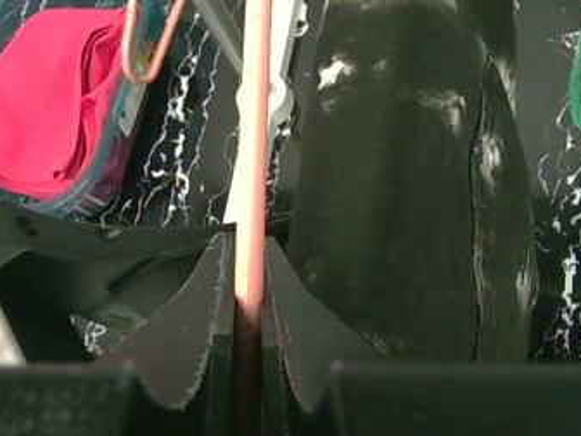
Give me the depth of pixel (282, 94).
71.0 cm
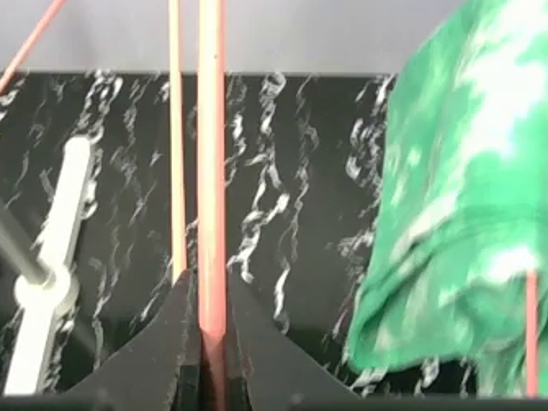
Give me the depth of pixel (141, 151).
74.5 cm
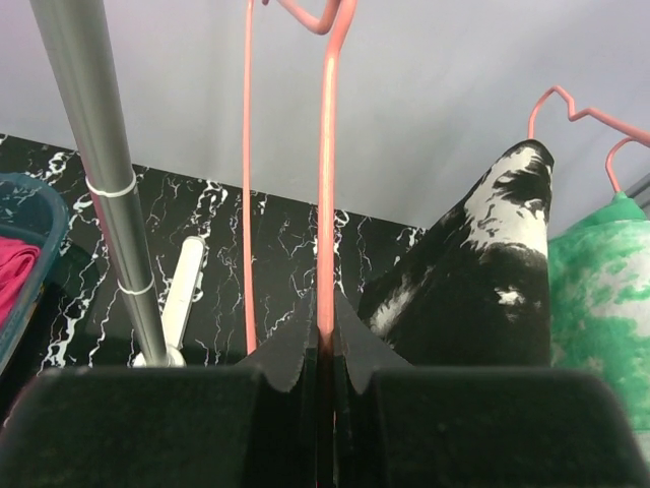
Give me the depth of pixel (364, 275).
63.1 cm
